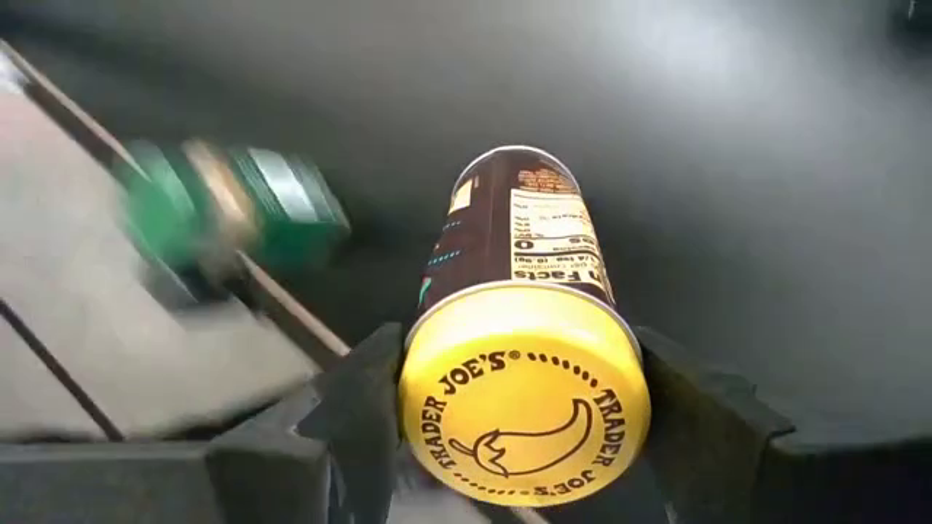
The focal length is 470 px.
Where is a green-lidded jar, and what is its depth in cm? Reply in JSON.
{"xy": [222, 201], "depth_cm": 22.2}
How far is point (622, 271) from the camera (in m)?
0.239
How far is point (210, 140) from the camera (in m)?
0.346
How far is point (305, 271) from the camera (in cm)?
32.2
